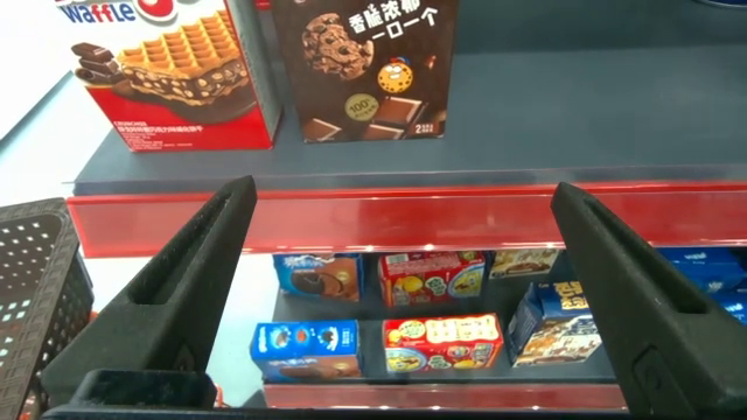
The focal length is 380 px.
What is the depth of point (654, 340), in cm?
7.9
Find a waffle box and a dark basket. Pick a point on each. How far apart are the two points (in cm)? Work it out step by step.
Waffle box: at (455, 342), depth ≈ 44.9 cm
Dark basket: at (44, 284), depth ≈ 23.7 cm
Gap in the image plane ≈ 32.1 cm
Depth gap = 44.9 − 23.7 = 21.2 cm
Total distance = √(gap in the image plane² + depth gap²) = √(32.1² + 21.2²) = 38.5 cm
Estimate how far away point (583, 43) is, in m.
0.29
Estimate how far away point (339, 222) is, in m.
0.21
